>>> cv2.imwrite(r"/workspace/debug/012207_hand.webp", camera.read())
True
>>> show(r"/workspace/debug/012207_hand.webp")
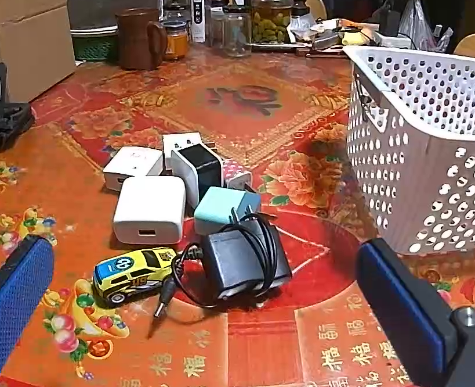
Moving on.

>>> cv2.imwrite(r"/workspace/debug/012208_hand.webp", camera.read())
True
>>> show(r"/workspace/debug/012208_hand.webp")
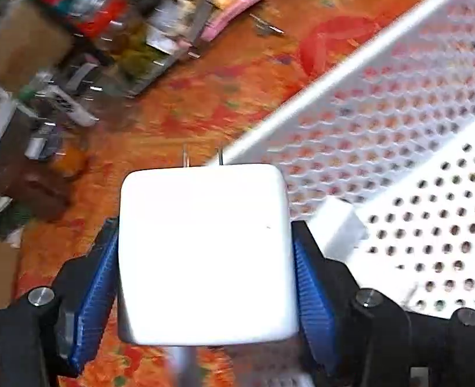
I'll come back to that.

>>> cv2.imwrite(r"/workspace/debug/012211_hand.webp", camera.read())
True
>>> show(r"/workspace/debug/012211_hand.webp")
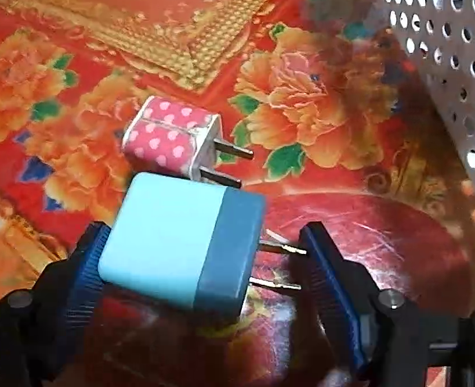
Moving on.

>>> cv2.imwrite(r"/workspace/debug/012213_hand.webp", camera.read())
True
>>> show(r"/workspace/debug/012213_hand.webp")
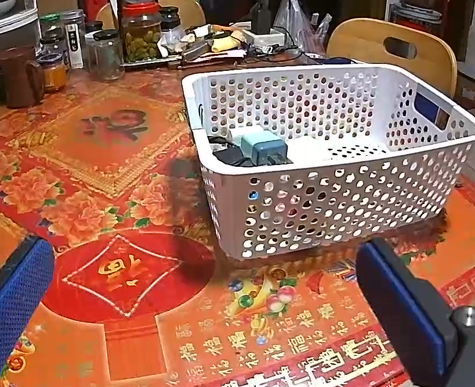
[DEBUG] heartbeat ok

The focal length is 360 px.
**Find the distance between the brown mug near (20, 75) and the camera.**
57.4 centimetres

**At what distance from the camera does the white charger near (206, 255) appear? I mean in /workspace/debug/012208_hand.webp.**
10.3 centimetres

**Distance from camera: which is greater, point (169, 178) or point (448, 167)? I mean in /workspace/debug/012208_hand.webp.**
point (448, 167)

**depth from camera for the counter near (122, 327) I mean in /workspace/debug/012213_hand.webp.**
28.7 centimetres

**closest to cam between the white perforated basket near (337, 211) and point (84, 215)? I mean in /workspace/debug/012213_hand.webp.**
the white perforated basket near (337, 211)

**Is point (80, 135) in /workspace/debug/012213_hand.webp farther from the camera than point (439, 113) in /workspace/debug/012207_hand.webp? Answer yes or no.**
yes

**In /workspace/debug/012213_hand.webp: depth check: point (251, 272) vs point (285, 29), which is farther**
point (285, 29)

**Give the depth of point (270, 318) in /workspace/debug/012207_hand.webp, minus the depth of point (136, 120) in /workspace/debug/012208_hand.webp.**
-33.1 centimetres

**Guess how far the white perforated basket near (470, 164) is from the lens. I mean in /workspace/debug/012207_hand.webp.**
19.8 centimetres

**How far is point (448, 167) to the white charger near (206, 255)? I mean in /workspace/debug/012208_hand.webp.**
21.8 centimetres

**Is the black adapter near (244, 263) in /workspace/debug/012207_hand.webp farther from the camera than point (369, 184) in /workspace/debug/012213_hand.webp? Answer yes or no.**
no

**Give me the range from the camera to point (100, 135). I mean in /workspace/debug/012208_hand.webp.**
62.2 centimetres

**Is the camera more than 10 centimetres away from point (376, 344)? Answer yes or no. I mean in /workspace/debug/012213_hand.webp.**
yes

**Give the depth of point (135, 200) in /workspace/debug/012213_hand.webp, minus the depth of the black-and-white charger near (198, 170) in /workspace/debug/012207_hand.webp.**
12.5 centimetres

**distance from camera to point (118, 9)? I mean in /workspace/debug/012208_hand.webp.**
51.8 centimetres

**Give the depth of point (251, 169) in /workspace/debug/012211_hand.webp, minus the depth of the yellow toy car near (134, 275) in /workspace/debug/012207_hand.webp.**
-8.6 centimetres

